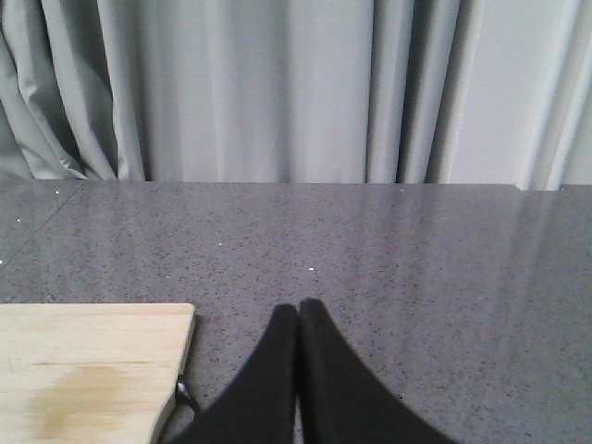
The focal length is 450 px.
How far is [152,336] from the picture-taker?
37.2 cm

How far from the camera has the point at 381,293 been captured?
461 mm

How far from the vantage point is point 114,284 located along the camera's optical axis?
46.4 centimetres

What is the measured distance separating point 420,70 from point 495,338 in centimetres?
39.9

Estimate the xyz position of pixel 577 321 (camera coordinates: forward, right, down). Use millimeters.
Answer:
(429, 261, 102)

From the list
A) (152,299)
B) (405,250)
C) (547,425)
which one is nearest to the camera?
(547,425)

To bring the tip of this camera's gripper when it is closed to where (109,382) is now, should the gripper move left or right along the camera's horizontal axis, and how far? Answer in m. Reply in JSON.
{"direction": "left", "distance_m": 0.137}

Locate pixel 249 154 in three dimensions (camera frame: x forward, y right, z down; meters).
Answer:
(0.692, -0.077, -0.088)

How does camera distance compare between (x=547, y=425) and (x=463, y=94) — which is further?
(x=463, y=94)

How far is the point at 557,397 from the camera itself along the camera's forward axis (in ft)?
1.146

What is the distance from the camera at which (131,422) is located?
0.984 feet

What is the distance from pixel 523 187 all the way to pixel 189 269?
528 mm

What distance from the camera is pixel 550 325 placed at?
424mm

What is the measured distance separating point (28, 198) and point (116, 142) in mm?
141

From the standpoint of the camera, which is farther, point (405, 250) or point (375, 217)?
point (375, 217)

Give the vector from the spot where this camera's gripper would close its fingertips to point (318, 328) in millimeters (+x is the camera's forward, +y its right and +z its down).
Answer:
(-20, 3, -7)

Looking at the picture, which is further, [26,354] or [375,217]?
[375,217]

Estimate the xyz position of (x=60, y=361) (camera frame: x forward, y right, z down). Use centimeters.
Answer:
(34.6, -18.1, 11.3)

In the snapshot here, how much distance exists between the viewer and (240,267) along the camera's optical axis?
49.6 cm

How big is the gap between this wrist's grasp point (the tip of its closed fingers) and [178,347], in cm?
27.4

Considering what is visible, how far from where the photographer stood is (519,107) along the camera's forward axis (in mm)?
667

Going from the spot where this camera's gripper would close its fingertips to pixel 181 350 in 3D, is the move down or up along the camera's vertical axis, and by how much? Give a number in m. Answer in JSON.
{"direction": "down", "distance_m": 0.077}

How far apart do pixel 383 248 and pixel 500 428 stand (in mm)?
246

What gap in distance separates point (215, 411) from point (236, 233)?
0.497 m

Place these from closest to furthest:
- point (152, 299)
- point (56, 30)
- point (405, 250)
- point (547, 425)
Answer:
point (547, 425) < point (152, 299) < point (405, 250) < point (56, 30)

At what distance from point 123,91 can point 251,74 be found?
0.177 meters

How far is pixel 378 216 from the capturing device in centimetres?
61.3
